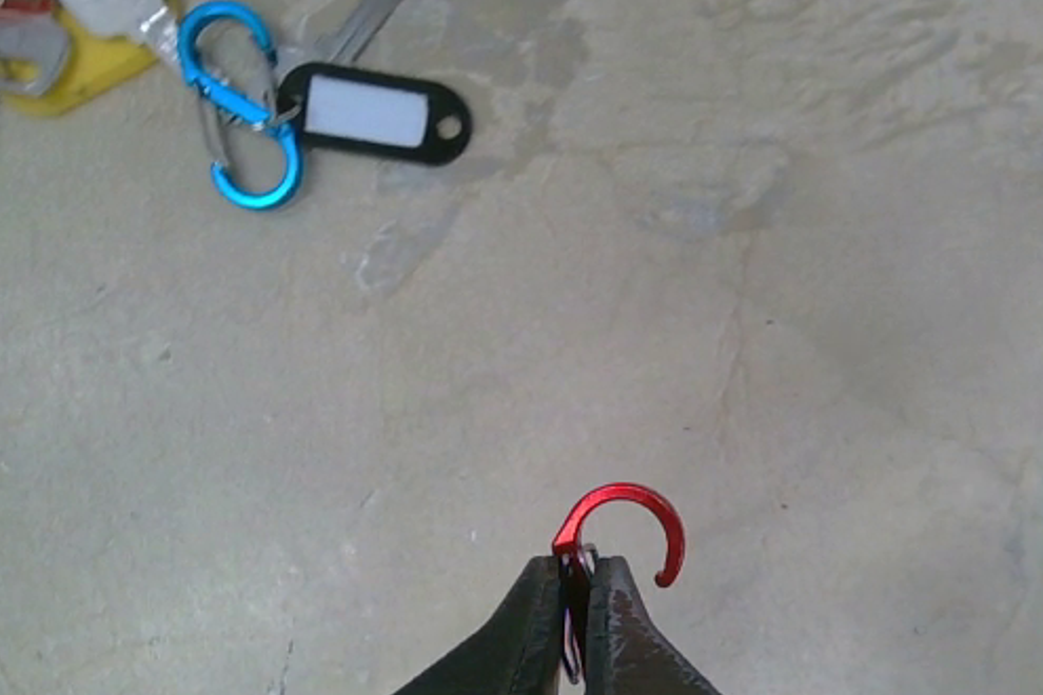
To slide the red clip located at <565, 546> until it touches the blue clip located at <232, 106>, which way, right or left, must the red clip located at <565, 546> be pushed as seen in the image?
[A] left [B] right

[A]

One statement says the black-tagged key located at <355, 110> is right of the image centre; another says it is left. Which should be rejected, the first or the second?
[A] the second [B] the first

[B]

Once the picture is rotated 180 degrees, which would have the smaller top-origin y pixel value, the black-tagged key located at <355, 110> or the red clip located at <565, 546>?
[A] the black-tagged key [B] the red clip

[B]

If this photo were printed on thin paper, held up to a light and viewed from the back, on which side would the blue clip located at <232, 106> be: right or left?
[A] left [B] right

[B]

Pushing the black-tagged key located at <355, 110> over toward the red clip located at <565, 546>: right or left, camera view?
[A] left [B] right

[B]

